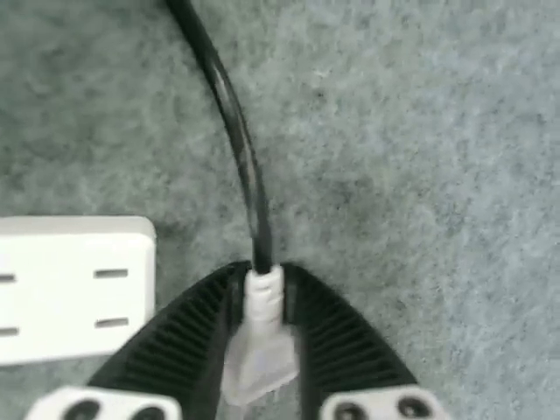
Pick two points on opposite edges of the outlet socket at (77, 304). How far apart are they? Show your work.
True size ≈ 3.2 cm
Endpoints: (77, 216), (77, 356)
Size in pixels = 356 − 216 = 140 px
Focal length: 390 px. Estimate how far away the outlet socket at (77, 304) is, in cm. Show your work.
Depth = focal length × true size ÷ size in pixels = 390 × 3.2 ÷ 140 = 8.9 cm
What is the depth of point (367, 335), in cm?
9.4
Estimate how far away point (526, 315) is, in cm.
16.5
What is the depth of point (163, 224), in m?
0.108
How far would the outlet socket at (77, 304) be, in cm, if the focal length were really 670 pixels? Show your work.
Depth = focal length × true size ÷ size in pixels = 670 × 3.2 ÷ 140 = 15.3 cm
